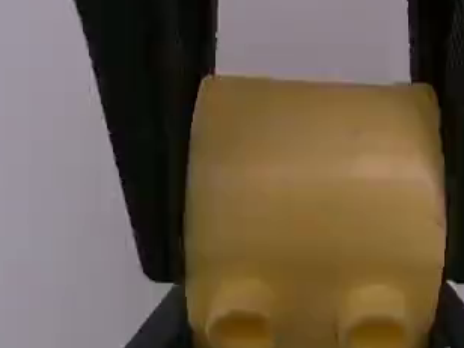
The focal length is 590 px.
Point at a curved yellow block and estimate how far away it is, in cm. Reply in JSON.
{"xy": [317, 199], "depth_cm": 6.8}
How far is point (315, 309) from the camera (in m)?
0.071
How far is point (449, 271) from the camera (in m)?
0.073
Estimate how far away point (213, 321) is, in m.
0.069
